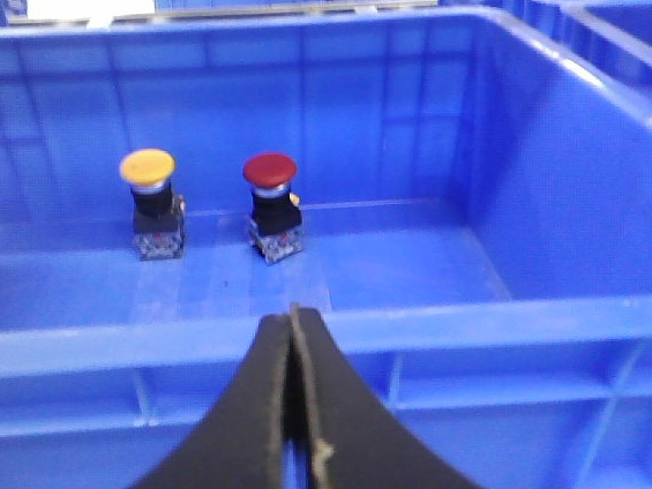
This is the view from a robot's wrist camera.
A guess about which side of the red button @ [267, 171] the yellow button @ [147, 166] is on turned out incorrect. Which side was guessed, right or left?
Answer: right
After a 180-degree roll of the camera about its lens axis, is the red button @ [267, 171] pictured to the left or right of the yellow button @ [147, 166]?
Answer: left
